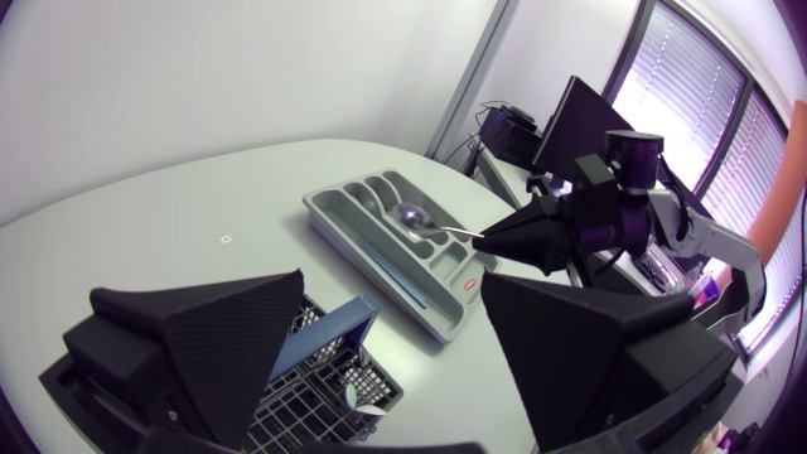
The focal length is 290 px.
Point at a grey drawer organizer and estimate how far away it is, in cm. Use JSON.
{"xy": [444, 279], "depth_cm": 50.2}
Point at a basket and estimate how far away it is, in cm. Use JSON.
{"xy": [304, 414], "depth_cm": 18.4}
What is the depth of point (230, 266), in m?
0.39
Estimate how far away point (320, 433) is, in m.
0.17
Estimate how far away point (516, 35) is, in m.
1.41
